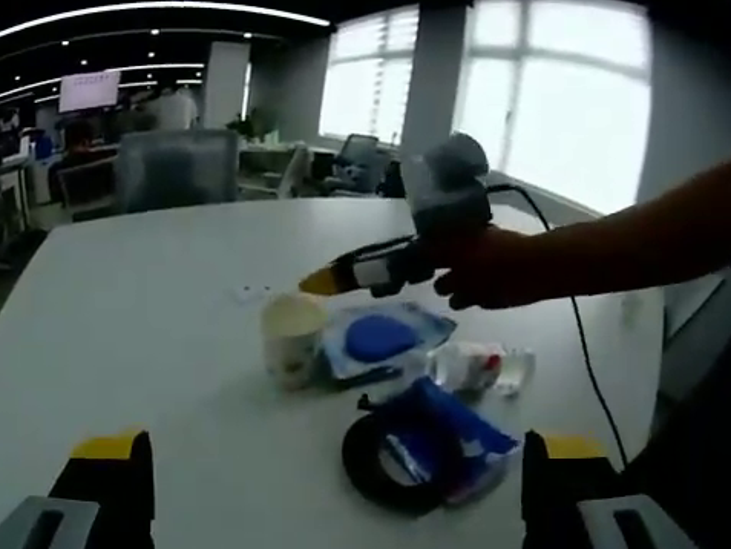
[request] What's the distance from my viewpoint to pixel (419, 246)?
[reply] approximately 26.1cm
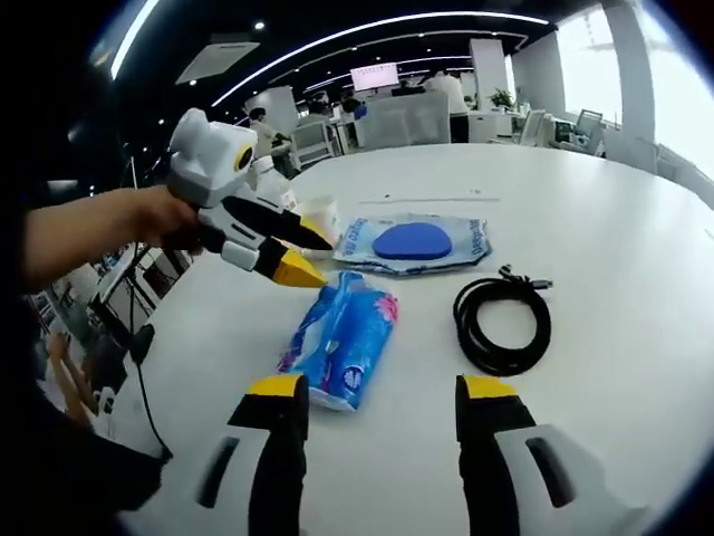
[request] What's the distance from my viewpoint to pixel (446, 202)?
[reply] approximately 43.6cm
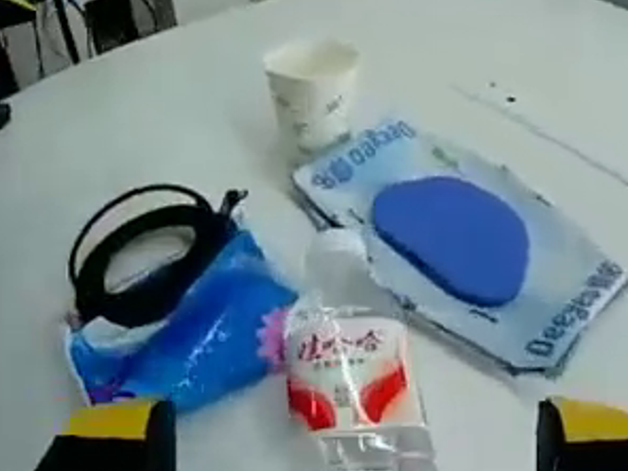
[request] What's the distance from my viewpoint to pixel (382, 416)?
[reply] approximately 15.1cm
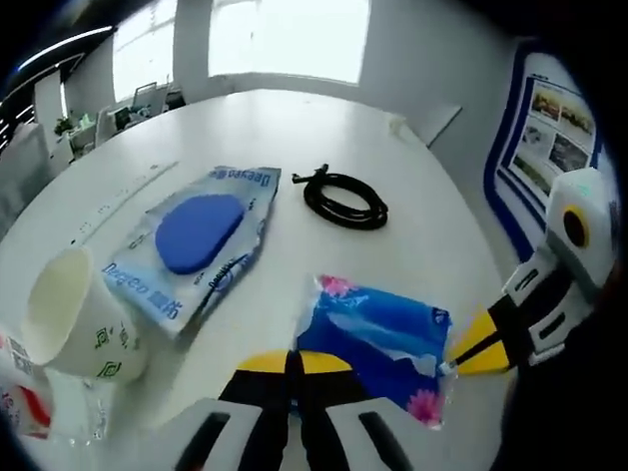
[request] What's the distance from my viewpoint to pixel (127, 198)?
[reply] approximately 22.8cm
